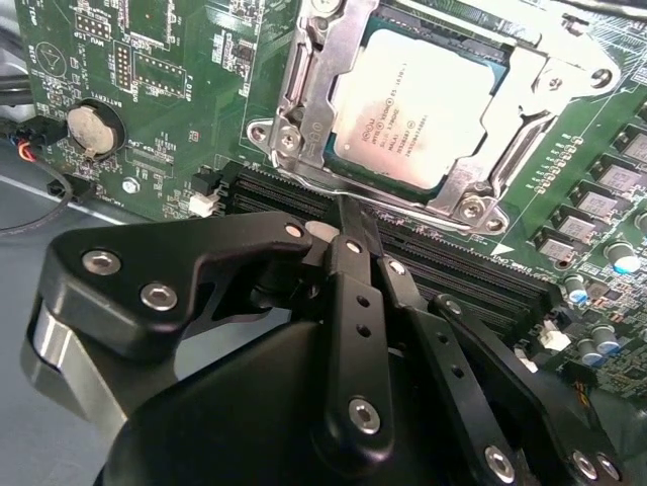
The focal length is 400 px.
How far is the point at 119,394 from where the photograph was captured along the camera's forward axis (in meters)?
0.064

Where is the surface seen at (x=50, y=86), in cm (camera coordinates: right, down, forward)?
(-10.9, -6.2, 15.9)

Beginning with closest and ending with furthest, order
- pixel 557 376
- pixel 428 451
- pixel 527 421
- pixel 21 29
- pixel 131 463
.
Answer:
pixel 131 463
pixel 428 451
pixel 527 421
pixel 21 29
pixel 557 376

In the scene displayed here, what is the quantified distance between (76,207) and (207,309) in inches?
5.02

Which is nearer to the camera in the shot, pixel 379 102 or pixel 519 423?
pixel 519 423

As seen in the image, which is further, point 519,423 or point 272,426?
point 519,423

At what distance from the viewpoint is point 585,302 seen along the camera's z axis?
0.532 feet

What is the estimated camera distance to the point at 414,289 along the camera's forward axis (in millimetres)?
124

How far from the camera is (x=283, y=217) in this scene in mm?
119

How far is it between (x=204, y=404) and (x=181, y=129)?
123 millimetres

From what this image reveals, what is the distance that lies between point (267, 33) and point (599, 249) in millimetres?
141

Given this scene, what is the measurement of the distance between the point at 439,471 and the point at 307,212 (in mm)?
110

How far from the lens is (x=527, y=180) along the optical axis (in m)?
0.138

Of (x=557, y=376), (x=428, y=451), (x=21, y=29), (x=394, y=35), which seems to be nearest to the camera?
(x=428, y=451)

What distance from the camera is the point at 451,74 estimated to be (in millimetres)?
117

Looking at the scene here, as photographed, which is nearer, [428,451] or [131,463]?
[131,463]

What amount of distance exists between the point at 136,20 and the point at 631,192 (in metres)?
0.177

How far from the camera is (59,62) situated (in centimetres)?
15.2

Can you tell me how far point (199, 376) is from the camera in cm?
6.8

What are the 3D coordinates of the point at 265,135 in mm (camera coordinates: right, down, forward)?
(-21, -40, 152)

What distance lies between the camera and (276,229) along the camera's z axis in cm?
11.1

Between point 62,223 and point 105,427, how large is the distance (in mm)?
142

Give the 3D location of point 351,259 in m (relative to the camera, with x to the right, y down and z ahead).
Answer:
(0.008, 0.006, 0.116)
